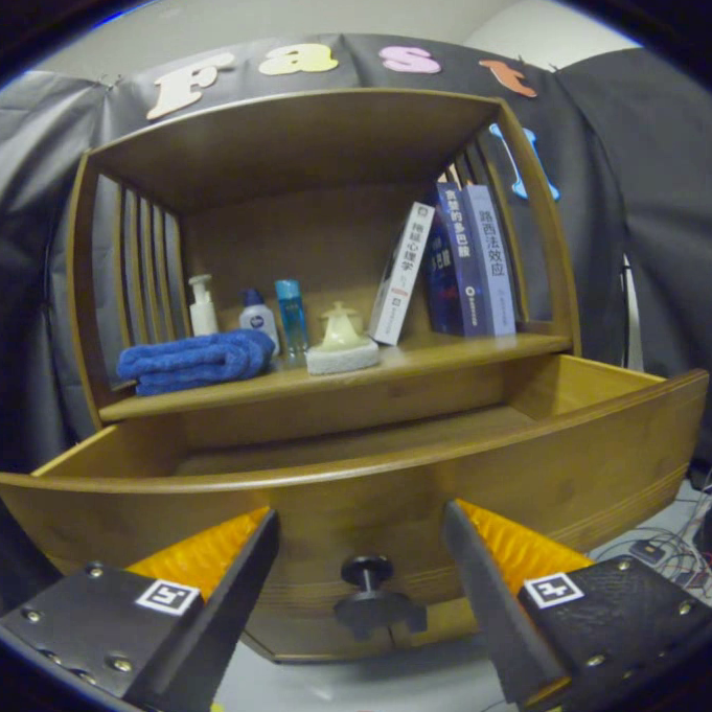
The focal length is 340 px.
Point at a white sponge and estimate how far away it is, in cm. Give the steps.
Position in the image: (347, 360)
Opposite edges: (306, 363), (377, 352)
Size in the image = sqrt((377 - 306)^2 + (363 - 352)^2) = 72 px
Real size ≈ 6.9 cm
Depth = focal length * real size / size in the image = 340 * 6.9 / 72 = 32.6 cm
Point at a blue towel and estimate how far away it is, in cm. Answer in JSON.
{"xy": [193, 363], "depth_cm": 34.3}
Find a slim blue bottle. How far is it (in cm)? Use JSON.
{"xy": [286, 286], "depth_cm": 53.4}
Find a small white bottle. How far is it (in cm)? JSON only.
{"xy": [258, 318], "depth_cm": 55.8}
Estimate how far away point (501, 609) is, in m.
0.066
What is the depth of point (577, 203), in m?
0.689
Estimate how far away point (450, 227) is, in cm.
42.8
